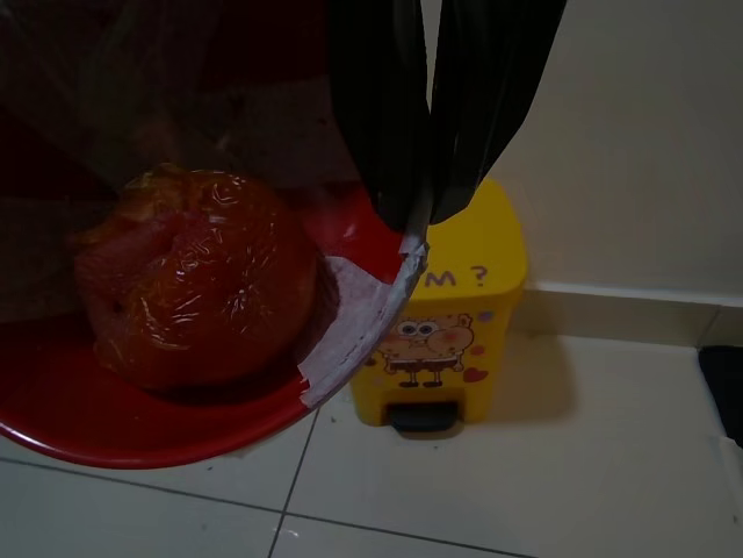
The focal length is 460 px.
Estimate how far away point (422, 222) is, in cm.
8.7
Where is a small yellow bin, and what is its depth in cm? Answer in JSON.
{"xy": [439, 355], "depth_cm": 47.8}
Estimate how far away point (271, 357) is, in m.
0.134
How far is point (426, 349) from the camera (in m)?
0.471
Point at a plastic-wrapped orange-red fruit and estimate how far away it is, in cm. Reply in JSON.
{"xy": [197, 272], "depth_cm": 12.3}
